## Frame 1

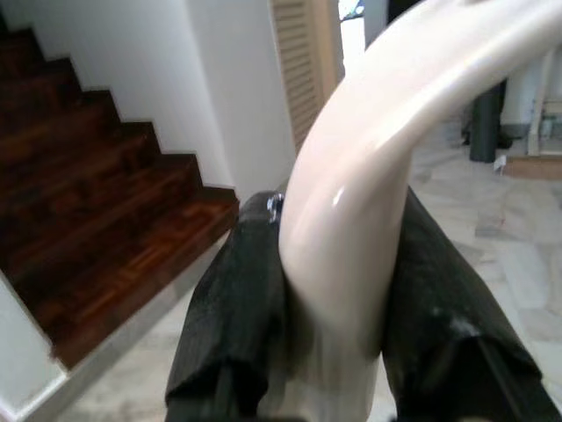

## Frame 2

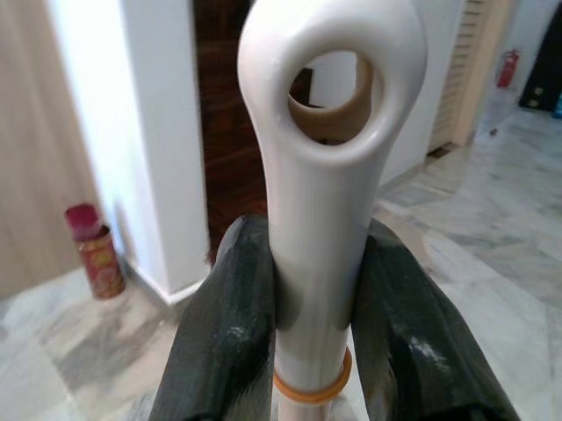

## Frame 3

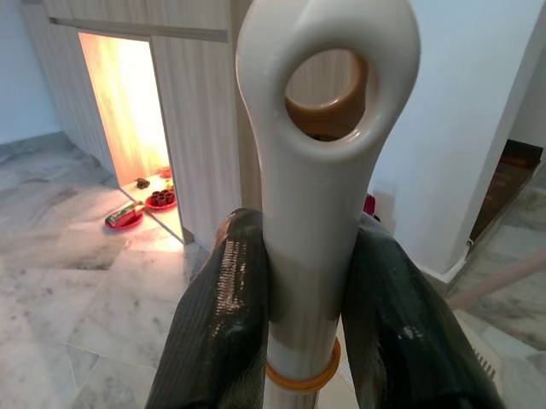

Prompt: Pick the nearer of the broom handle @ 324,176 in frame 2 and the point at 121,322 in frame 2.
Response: Depth-wise, of the broom handle @ 324,176 in frame 2 and the point at 121,322 in frame 2, the nearer is the broom handle @ 324,176 in frame 2.

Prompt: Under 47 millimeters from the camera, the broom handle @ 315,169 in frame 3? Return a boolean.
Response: False

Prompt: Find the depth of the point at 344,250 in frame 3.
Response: The point at 344,250 in frame 3 appears at a camera distance of 72 millimeters.

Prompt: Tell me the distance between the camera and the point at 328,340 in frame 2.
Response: The point at 328,340 in frame 2 is at a depth of 86 millimeters.

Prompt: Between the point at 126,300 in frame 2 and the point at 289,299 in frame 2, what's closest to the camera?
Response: From the camera's viewpoint, the closer of the point at 126,300 in frame 2 and the point at 289,299 in frame 2 is the point at 289,299 in frame 2.

